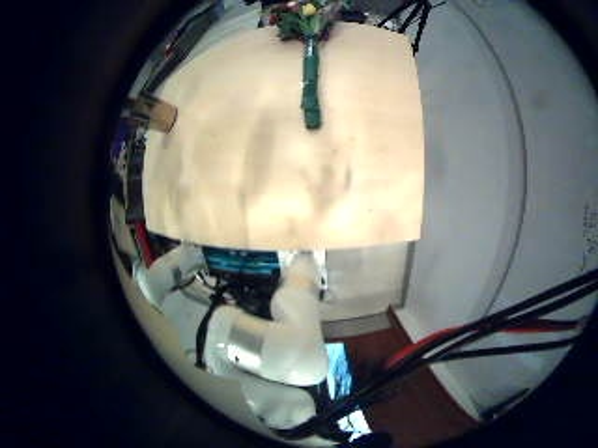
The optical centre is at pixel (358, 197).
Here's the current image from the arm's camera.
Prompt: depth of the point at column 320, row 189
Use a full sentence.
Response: From the lens, the point at column 320, row 189 is about 33.2 cm away.

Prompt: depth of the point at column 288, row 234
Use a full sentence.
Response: From the lens, the point at column 288, row 234 is about 32.4 cm away.

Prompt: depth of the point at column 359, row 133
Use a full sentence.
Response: From the lens, the point at column 359, row 133 is about 34.0 cm away.

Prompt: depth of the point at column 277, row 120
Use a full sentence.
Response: From the lens, the point at column 277, row 120 is about 28.7 cm away.

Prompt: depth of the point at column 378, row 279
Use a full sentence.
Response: From the lens, the point at column 378, row 279 is about 126.5 cm away.

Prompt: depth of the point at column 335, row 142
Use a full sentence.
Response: From the lens, the point at column 335, row 142 is about 32.8 cm away.

